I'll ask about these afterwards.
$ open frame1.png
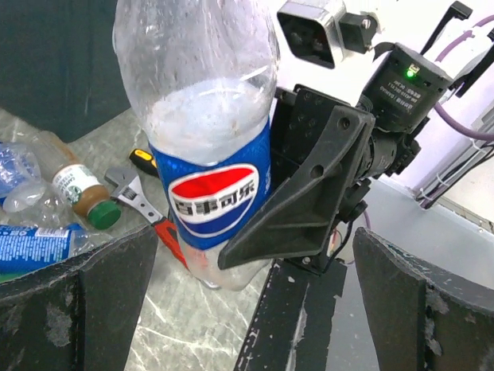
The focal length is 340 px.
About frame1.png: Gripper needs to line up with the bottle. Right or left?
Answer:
left
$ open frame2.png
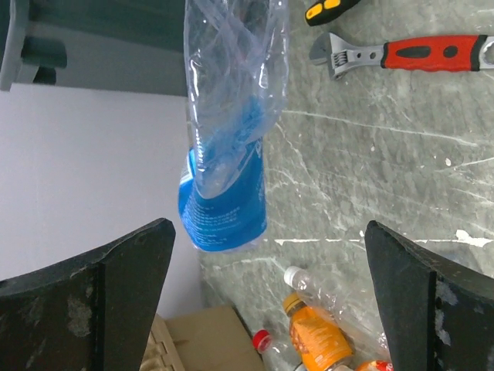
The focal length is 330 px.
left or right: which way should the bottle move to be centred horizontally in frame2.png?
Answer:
left
